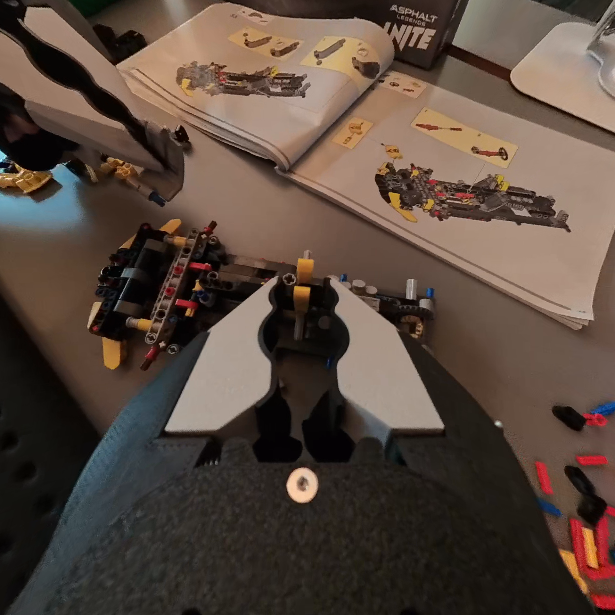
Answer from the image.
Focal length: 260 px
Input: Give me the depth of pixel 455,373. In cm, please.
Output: 17.5 cm.
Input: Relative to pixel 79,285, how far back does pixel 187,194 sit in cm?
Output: 3.1 cm.
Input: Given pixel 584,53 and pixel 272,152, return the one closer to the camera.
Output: Pixel 272,152.
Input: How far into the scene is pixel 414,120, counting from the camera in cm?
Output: 25.9 cm.
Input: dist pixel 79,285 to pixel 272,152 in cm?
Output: 19.1 cm.
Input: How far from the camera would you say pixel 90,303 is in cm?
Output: 19.7 cm.
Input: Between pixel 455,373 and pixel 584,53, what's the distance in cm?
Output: 41.4 cm.
